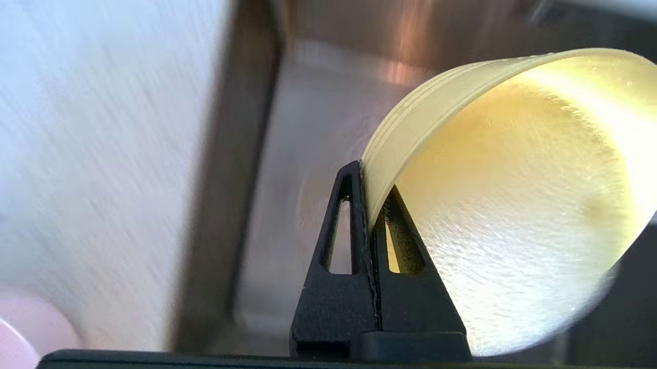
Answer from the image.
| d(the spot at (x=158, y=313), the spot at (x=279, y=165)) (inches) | 9.6 |
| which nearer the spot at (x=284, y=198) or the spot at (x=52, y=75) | spot at (x=52, y=75) |
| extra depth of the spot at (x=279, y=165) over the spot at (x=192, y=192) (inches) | 8.2 |
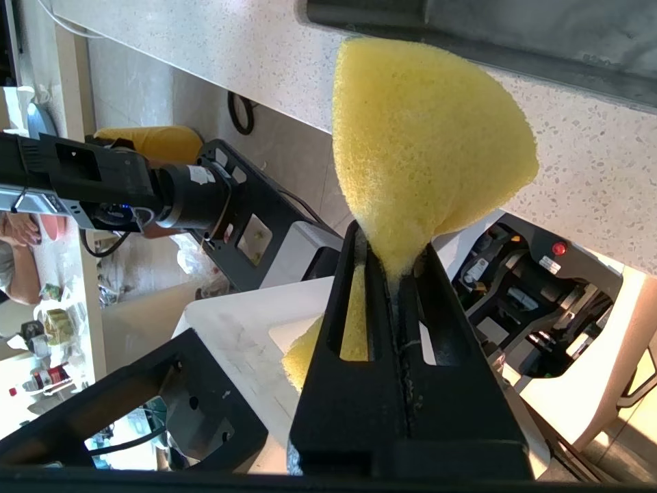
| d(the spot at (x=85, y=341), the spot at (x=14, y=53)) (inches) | 34.1 |
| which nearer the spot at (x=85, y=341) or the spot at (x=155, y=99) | spot at (x=85, y=341) |
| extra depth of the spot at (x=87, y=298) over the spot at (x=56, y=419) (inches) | 43.6 |
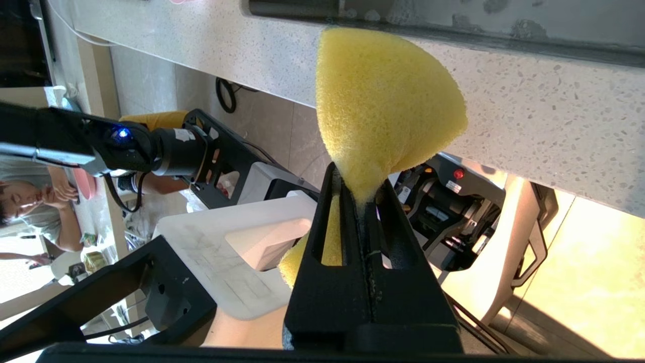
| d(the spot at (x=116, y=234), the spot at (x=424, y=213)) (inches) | 46.5 |
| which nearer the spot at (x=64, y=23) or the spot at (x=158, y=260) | spot at (x=158, y=260) |
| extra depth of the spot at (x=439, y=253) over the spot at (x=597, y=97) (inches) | 35.6 |
